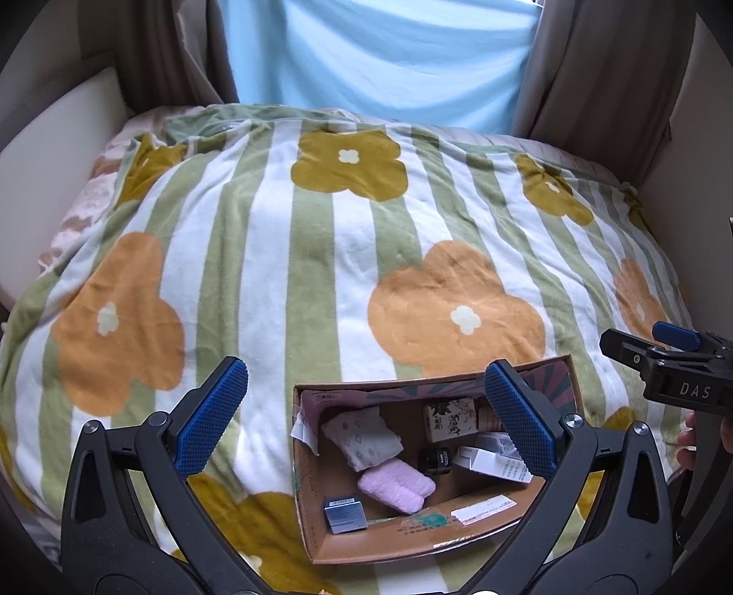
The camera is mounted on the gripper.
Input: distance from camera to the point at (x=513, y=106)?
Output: 80.3 centimetres
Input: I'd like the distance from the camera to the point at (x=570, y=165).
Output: 76.8 centimetres
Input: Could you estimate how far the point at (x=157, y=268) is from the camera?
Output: 35.8 centimetres
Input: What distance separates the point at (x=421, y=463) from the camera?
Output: 29.0 centimetres
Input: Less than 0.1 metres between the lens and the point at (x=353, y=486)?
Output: No
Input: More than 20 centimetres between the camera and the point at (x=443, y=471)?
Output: Yes
